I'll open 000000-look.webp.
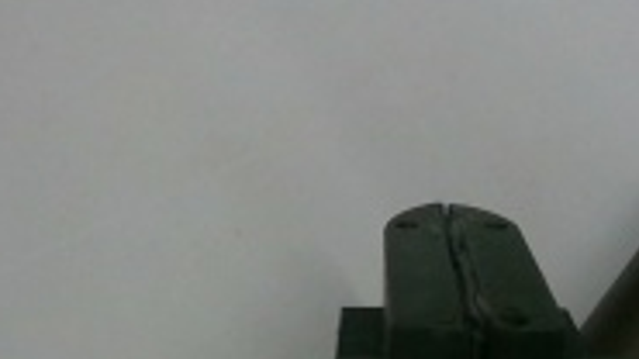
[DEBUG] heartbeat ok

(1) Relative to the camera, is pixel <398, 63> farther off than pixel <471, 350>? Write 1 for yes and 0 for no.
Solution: 1
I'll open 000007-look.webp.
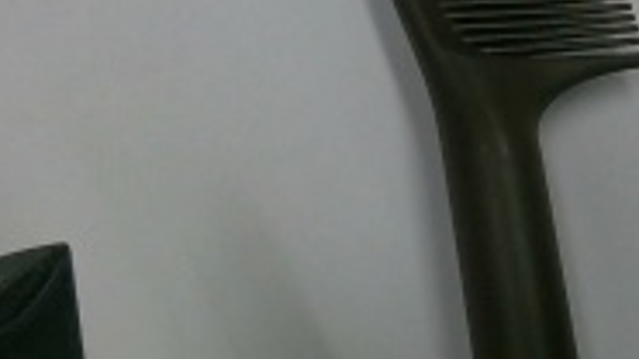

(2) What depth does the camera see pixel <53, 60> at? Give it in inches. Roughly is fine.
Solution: 6 inches
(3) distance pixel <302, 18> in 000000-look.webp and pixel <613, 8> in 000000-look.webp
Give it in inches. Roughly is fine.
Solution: 3 inches
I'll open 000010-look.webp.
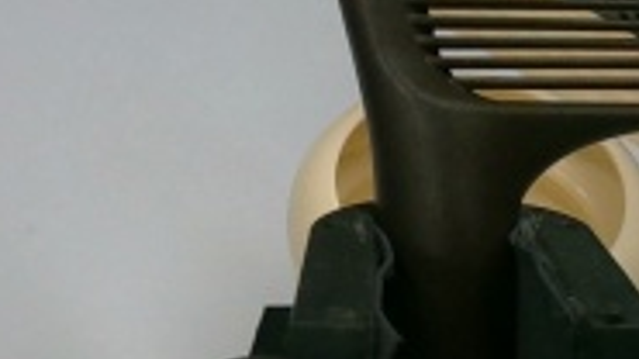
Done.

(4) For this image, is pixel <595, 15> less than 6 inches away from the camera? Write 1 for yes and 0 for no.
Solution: 1
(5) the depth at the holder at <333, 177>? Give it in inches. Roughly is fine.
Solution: 8 inches
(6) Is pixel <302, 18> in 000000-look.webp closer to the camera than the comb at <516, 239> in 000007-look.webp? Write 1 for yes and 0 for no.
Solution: 0
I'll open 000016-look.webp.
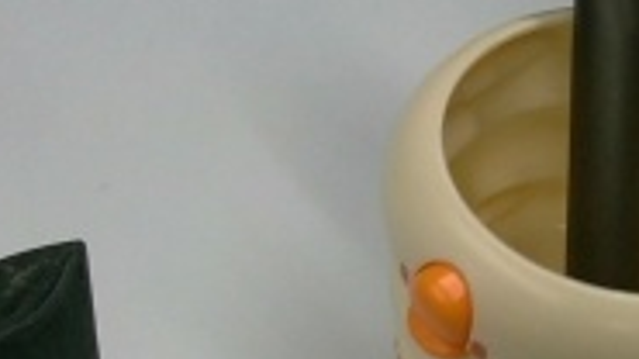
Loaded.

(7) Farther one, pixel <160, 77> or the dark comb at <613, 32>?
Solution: Pixel <160, 77>
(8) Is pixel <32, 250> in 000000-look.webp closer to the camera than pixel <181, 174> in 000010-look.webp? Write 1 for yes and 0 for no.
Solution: 1
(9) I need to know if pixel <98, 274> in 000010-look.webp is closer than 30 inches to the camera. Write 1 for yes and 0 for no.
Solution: 1
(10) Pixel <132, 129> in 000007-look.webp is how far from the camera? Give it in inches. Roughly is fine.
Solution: 6 inches
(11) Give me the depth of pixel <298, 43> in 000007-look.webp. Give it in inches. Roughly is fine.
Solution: 6 inches
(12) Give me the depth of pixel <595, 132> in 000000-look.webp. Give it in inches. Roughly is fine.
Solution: 6 inches
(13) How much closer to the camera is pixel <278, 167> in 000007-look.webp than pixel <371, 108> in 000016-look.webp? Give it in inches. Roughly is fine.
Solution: 6 inches
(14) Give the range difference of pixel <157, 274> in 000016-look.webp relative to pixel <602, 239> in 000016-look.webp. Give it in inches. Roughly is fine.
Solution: 5 inches
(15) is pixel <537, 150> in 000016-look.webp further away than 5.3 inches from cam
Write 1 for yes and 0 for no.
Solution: 1
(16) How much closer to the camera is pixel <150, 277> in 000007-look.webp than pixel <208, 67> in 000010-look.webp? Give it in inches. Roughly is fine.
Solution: 9 inches
